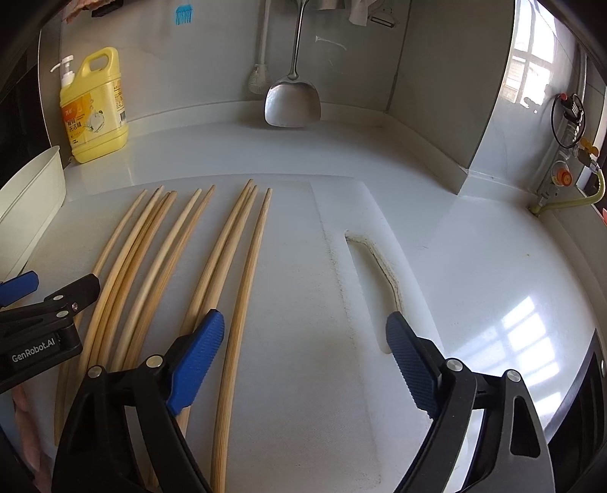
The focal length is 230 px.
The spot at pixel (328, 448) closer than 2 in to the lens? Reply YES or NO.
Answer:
NO
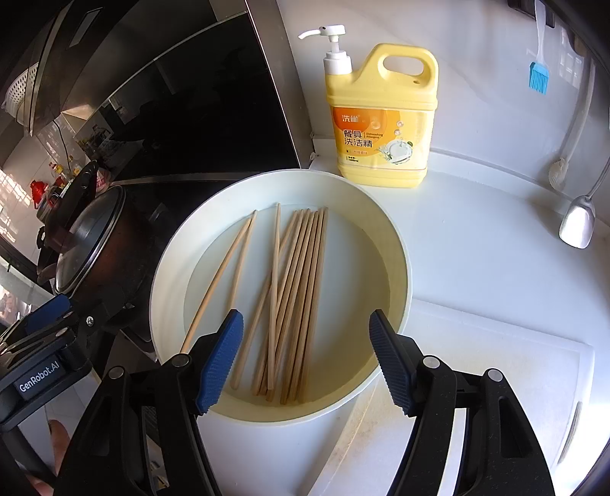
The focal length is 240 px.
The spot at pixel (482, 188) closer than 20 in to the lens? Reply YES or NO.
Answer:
YES
